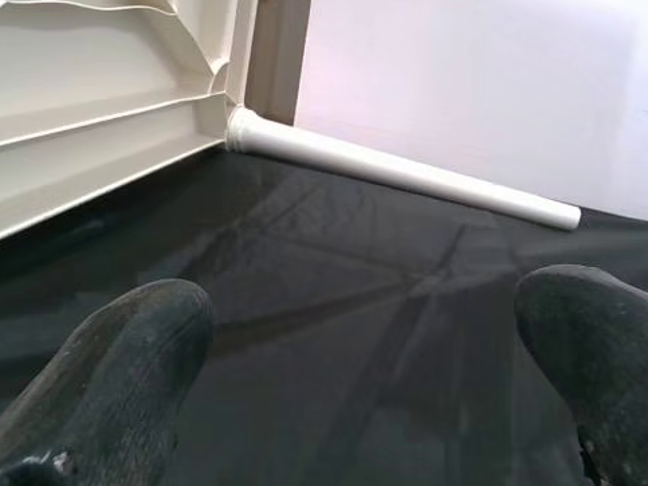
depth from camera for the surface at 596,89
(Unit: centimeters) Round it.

I'd say 64 centimeters.

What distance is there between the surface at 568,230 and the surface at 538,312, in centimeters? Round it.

About 53 centimeters apart.

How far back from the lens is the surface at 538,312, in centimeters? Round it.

Roughly 9 centimeters from the viewpoint.

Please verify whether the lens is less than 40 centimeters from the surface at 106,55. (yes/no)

yes

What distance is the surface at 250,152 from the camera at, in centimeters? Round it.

Roughly 59 centimeters.

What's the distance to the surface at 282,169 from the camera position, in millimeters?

About 568 millimeters from the camera.

